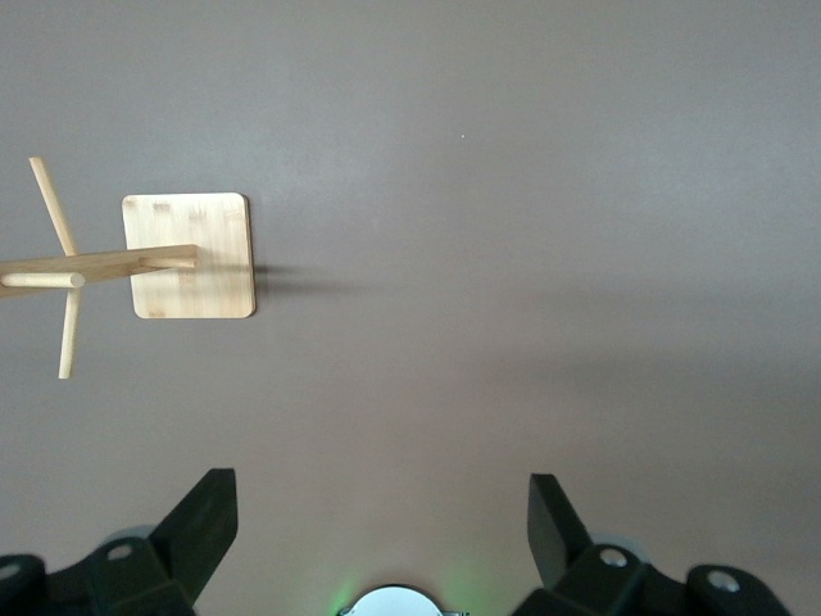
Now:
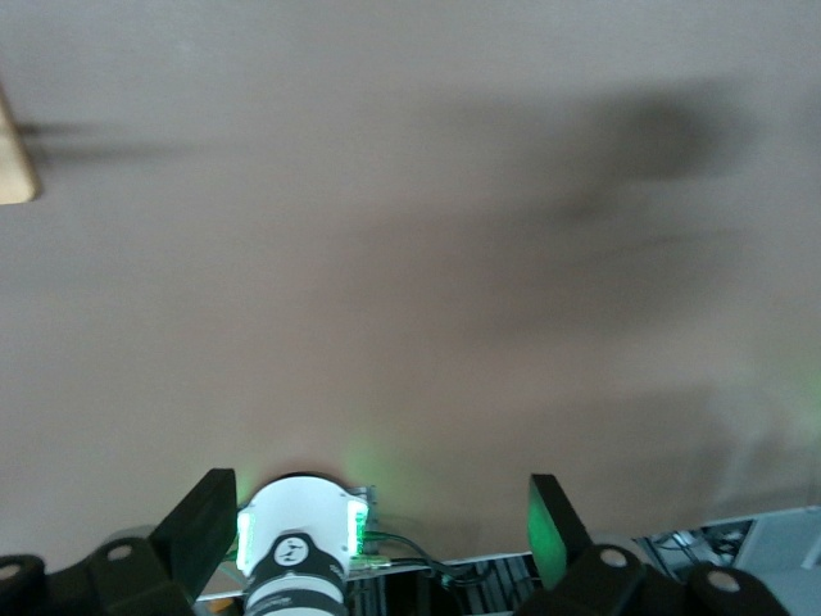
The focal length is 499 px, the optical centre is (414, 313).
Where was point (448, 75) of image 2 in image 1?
[562, 247]
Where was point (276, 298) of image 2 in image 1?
[407, 411]
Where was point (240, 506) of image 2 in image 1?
[341, 611]
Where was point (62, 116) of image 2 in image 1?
[285, 261]
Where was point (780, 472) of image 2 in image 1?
out of view
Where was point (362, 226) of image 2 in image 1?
[485, 357]
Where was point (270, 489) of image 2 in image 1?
[371, 596]
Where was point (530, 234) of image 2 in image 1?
[629, 376]
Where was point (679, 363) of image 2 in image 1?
[790, 525]
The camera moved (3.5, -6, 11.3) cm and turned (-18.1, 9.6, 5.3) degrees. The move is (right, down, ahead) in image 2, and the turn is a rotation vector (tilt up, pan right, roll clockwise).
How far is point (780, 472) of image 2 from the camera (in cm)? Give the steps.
Match in image 1: out of view, so can't triangulate
Depth: about 85.8 cm
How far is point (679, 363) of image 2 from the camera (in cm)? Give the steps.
Match in image 1: (790, 525)
Lens distortion: small
Corrected for the turn = (790, 525) rotated by (18.1, -9.6, -5.3) degrees = (662, 319)
Disparity in y = 319 - 363 = -44 px
Pixels from centre = 319 - 313 = 6 px
Depth = (focal length * move down - pixels from centre * move ahead) / disparity = (499 * (-6) - 6 * 11.3) / (-44) = (-2994 - 67.8) / (-44) = -3061.8 / (-44) = 69.6 cm
